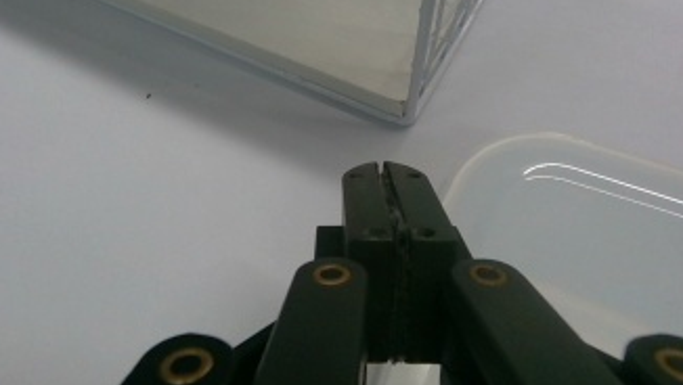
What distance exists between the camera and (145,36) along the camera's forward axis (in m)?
0.236

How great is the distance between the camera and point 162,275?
6.91 inches

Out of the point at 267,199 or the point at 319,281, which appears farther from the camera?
the point at 267,199

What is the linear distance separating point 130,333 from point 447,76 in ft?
0.566

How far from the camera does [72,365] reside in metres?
0.162

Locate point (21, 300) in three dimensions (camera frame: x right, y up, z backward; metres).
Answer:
(-0.121, -0.041, -0.173)

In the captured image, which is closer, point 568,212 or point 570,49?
point 568,212

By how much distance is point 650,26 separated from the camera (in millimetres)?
224

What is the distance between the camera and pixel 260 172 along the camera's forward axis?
19.5 centimetres

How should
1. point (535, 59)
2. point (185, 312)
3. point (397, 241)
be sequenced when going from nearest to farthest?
point (397, 241) → point (185, 312) → point (535, 59)

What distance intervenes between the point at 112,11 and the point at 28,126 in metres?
0.080

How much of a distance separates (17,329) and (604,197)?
23.0 cm

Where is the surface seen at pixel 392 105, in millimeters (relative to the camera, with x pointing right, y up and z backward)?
(22, 37, -194)

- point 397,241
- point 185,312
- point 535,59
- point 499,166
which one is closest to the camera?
point 397,241

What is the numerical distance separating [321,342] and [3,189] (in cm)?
19.9

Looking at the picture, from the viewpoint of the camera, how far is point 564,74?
212 mm

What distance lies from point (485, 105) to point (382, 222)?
0.456 ft

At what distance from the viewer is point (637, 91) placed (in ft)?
0.676

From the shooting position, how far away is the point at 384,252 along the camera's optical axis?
82 millimetres

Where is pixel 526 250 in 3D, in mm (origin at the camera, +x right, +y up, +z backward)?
(71, -22, -173)

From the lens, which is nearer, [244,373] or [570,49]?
[244,373]

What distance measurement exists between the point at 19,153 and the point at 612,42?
28.5 centimetres

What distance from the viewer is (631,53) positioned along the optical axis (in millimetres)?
217
